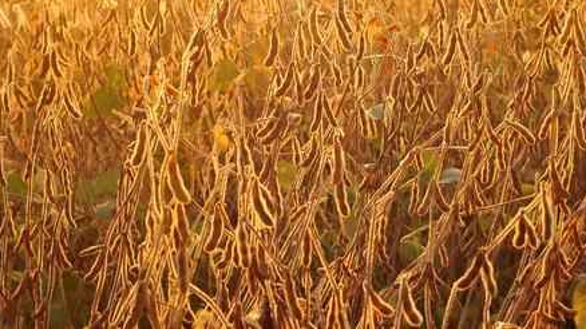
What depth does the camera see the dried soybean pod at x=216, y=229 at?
Around 4.0 feet.

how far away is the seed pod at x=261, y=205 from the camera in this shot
Somewhere near 4.0 feet.

